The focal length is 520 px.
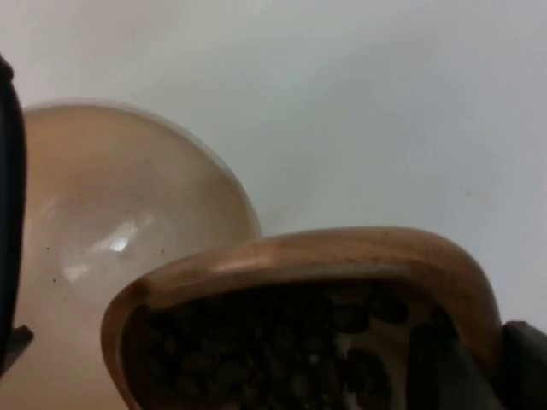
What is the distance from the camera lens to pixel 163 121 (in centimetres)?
39.4

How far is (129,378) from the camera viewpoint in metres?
0.13

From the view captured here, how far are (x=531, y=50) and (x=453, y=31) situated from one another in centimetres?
6.2

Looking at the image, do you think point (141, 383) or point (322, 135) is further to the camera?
point (322, 135)

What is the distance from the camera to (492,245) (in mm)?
392

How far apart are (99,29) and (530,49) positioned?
13.06 inches

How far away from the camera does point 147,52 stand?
0.40 m

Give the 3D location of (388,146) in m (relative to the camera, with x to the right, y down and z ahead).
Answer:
(0.088, -0.056, 0.397)

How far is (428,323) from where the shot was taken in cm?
11.5

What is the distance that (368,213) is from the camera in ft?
1.29

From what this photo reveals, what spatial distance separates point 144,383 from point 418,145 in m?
0.32

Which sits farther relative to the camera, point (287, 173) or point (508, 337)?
point (287, 173)

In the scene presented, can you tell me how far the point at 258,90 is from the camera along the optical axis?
39.8cm

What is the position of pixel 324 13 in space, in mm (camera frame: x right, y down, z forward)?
(40, -160, 406)

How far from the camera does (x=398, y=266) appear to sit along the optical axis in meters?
0.10

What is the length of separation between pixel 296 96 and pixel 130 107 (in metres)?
0.12

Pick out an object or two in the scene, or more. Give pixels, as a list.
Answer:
- bowl (111, 222)
